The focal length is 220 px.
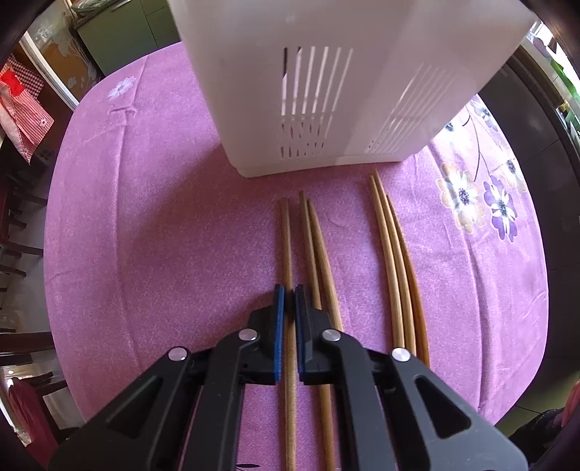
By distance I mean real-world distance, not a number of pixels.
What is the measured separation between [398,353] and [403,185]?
0.125m

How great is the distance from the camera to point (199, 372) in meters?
0.065

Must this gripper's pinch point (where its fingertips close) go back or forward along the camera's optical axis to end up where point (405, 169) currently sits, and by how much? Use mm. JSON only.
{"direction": "forward", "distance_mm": 20}

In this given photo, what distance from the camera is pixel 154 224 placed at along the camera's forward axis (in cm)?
13.5

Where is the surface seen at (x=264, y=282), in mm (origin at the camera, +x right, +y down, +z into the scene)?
(-13, 27, 130)

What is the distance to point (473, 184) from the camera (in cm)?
15.2

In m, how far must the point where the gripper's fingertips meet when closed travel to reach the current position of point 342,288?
0.034

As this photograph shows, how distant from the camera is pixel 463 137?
165 millimetres

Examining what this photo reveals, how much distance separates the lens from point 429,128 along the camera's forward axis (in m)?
0.102

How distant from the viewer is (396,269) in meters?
0.134

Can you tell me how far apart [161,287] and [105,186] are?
10.8cm

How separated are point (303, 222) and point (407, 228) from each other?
75mm

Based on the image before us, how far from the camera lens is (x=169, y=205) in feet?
0.454

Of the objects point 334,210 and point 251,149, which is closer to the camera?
point 251,149

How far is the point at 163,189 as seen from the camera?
0.141 meters

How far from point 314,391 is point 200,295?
0.312 feet

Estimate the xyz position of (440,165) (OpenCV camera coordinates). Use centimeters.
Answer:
(13.3, -6.3, 15.3)

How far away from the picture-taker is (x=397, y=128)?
10.2 centimetres

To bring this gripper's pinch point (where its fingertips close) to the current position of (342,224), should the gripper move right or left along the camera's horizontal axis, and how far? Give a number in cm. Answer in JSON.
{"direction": "right", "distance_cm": 3.5}

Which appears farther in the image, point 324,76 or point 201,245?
point 201,245

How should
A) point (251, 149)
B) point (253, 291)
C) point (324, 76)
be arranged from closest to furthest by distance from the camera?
point (324, 76) → point (251, 149) → point (253, 291)

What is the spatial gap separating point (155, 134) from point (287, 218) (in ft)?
0.448

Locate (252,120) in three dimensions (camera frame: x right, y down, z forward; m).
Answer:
(-0.015, -0.050, 0.086)

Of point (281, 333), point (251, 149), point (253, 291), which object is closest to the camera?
point (281, 333)

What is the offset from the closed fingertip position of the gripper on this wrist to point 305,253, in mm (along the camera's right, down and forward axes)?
(11, -25, 4)

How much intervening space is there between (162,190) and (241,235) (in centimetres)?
7.0

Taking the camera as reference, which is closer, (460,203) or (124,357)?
(124,357)
